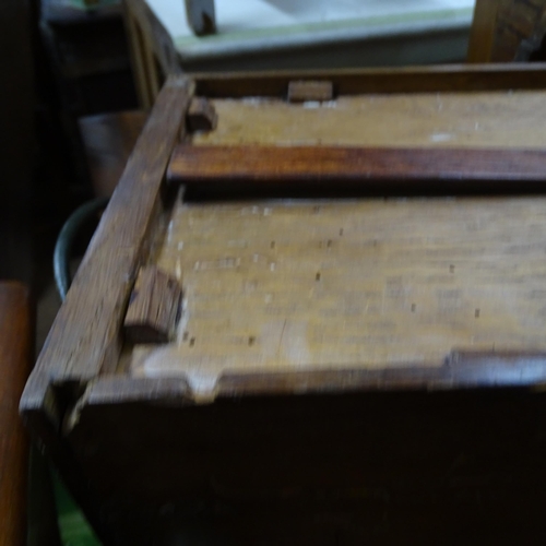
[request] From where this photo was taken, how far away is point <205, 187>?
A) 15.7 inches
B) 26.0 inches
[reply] B)
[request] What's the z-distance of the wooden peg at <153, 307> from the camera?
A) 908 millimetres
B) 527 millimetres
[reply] B)
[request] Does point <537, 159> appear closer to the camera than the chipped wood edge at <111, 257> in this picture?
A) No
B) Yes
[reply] A)
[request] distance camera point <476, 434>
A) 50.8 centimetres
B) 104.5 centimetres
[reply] A)
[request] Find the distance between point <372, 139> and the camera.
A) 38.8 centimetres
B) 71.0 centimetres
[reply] B)
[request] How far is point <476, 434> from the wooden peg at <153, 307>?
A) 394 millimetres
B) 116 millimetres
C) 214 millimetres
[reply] C)
